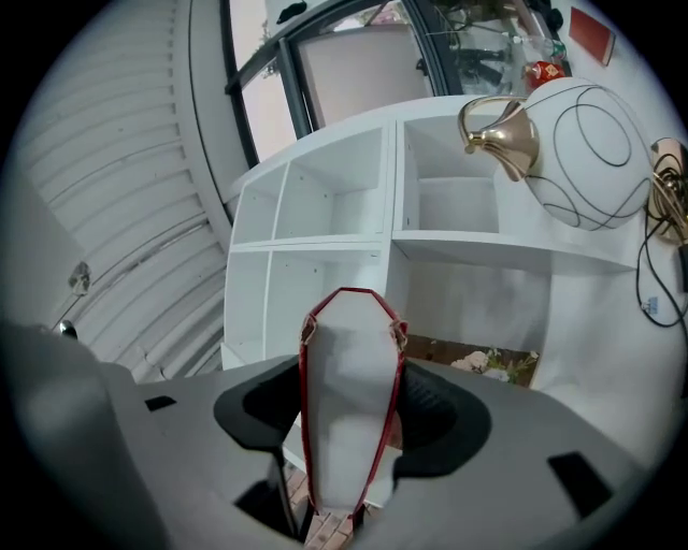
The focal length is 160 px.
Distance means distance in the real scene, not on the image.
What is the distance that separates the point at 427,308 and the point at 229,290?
3.297 ft

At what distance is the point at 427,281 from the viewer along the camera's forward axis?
0.81 metres

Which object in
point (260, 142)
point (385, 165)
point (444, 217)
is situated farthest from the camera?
point (260, 142)

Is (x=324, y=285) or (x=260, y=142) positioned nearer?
(x=324, y=285)

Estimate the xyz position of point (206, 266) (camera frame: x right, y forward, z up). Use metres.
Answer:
(-1.380, 1.324, 0.085)

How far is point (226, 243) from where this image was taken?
1.38 meters

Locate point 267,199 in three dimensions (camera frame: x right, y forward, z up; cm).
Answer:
(-38.6, 70.5, 37.1)

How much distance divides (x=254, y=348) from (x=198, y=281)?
4.050ft

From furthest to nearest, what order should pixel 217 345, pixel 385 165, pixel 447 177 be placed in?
pixel 217 345
pixel 447 177
pixel 385 165

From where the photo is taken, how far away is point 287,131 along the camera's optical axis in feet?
3.68

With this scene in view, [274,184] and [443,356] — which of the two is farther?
[443,356]

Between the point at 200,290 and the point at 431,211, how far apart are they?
1918 mm

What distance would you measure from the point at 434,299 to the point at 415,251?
606 mm

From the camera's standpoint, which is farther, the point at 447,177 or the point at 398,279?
the point at 447,177

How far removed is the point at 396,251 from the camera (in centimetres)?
30.8

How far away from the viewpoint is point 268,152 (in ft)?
4.25

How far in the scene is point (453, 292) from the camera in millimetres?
758

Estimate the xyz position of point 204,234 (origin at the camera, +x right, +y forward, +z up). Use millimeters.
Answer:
(-1399, 1287, 404)

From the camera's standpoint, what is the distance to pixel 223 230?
1.30 metres

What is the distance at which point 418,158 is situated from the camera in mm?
393

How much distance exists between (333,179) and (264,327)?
1.836ft

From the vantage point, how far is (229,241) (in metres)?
1.35

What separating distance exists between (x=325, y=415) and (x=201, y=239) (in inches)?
73.87
